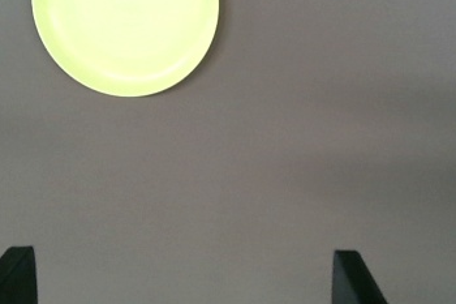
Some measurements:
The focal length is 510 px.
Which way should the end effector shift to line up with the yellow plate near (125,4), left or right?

left

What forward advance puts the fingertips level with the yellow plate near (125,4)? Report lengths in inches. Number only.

14.0

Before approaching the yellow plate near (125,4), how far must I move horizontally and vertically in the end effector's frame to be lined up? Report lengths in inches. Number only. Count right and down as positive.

-3.3, -3.7

